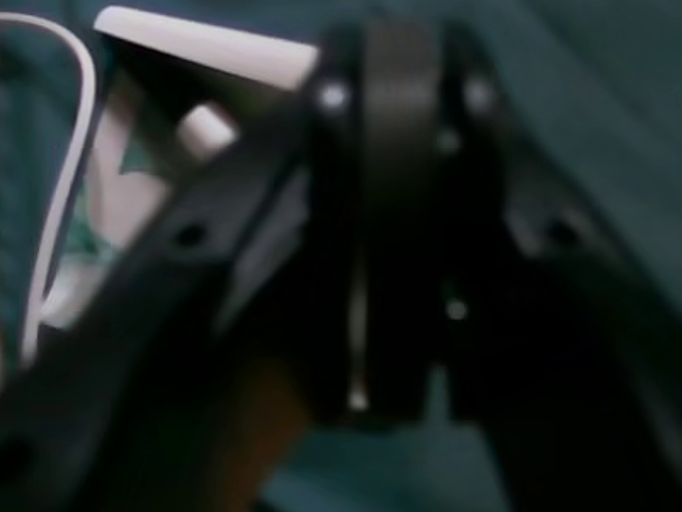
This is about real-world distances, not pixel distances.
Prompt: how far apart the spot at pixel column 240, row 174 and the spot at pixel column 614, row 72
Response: Around 0.209 meters.

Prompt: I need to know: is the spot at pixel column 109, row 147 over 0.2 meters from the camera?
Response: Yep

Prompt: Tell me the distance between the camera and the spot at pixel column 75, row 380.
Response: The camera is 0.071 meters from the spot at pixel column 75, row 380.

